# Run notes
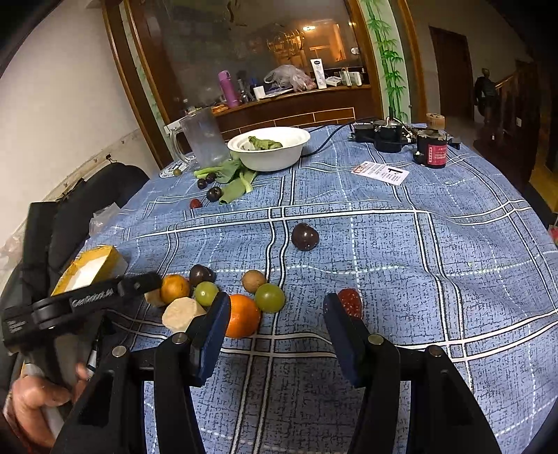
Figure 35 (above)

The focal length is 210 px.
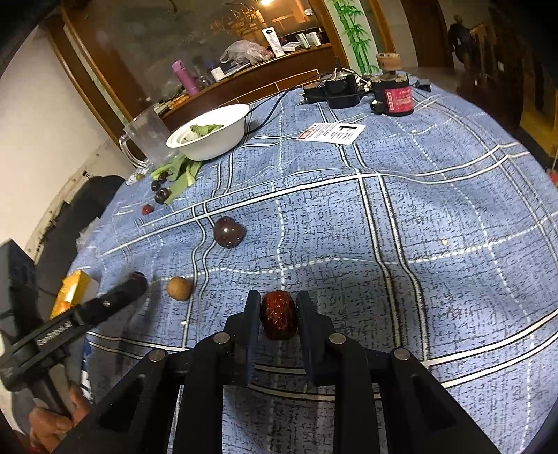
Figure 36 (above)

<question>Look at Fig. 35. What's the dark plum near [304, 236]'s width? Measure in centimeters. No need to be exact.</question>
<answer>About 3 centimeters.</answer>
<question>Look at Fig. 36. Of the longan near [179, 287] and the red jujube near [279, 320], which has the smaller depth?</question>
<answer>The red jujube.</answer>
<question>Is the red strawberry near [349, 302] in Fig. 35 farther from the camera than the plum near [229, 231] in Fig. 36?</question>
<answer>No.</answer>
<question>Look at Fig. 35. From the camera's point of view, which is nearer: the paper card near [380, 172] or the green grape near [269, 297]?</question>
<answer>The green grape.</answer>
